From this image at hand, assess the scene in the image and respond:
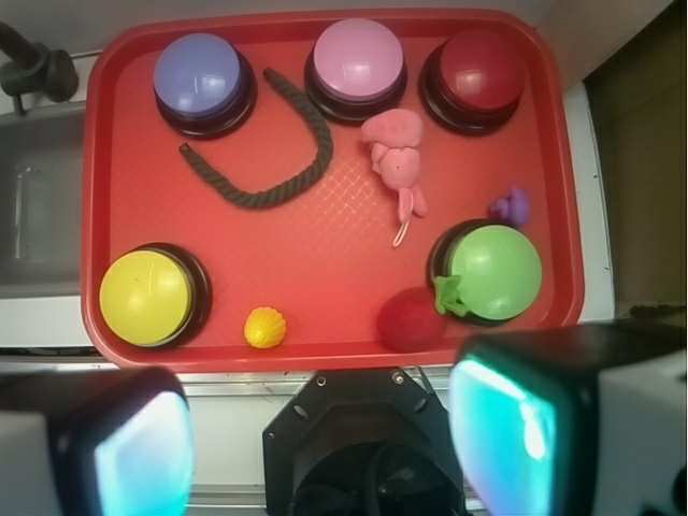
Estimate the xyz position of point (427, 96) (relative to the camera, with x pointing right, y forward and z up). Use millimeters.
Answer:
(86, 298, 143)

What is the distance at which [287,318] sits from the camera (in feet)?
0.945

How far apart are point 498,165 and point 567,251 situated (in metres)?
0.093

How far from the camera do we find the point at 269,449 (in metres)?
0.262

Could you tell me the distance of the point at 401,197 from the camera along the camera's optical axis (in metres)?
0.275

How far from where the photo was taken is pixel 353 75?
274 mm

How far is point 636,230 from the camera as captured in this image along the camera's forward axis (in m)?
0.287

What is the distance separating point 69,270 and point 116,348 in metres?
0.085

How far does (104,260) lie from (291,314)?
0.162m

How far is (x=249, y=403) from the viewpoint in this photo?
0.282m

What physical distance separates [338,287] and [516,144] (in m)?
0.204

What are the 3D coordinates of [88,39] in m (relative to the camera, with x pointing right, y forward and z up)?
(-0.224, 0.307, 0.211)

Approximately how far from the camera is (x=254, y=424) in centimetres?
28.1

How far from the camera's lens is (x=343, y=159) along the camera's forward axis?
300 millimetres

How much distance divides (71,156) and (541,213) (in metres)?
0.420

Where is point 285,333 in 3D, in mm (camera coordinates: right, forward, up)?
(-33, 286, -57)

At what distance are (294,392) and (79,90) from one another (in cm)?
33.6

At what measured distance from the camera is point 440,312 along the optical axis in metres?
0.245
